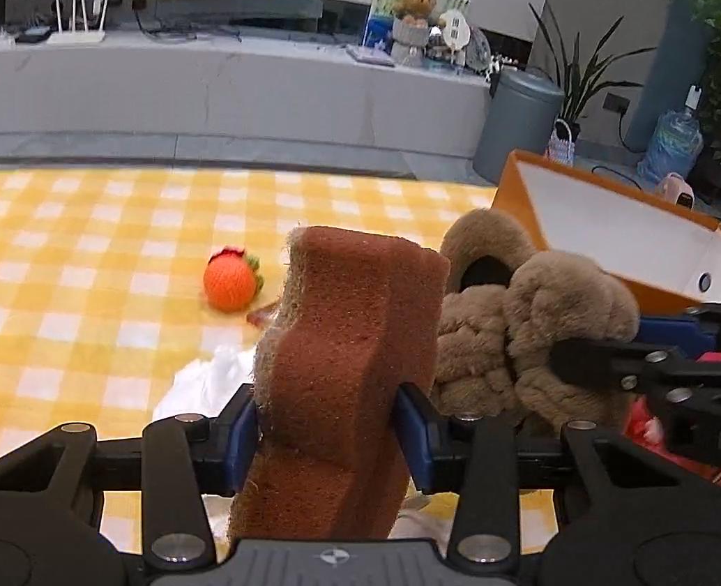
depth reading for point x=690, y=167: 2.26 m
depth reading for point x=161, y=100: 1.53 m
depth reading for point x=689, y=119: 2.17 m
depth reading for point x=650, y=354: 0.16 m
depth reading for point x=666, y=328: 0.18 m
